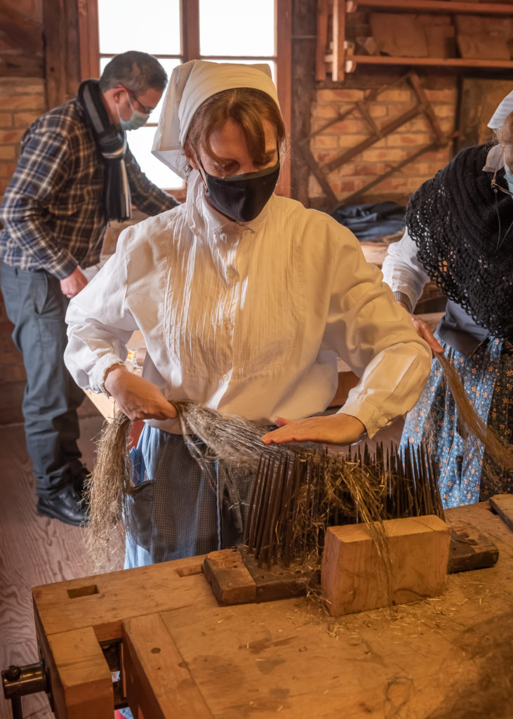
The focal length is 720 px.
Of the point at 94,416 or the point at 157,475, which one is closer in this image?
the point at 157,475

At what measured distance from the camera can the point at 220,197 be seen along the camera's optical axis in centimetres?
141

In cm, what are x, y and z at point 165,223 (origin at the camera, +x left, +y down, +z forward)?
(20, -29, 154)

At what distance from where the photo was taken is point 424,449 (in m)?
1.31

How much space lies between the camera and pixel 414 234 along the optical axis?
205 centimetres

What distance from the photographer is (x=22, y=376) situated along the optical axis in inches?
180

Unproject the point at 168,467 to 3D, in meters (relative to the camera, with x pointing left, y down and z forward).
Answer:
(0.18, 0.23, 1.49)

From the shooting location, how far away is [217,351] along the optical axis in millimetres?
1454

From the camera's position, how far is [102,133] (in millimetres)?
3264

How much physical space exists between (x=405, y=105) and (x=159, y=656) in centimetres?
519

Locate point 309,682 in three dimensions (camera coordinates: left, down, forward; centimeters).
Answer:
(-7, 44, 97)

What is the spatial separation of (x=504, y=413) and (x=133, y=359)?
171cm

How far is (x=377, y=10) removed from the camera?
17.0 feet

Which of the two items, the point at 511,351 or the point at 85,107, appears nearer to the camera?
the point at 511,351

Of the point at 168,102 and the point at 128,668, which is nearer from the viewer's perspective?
the point at 128,668

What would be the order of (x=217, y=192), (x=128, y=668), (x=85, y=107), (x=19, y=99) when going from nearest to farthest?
1. (x=128, y=668)
2. (x=217, y=192)
3. (x=85, y=107)
4. (x=19, y=99)

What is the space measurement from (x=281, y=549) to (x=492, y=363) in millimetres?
954

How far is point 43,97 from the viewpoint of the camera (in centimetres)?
441

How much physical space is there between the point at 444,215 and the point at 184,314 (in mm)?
880

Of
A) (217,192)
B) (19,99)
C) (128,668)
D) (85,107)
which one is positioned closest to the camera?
(128,668)

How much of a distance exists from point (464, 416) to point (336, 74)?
3794 millimetres

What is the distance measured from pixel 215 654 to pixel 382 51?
504 centimetres

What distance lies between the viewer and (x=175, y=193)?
16.2 feet
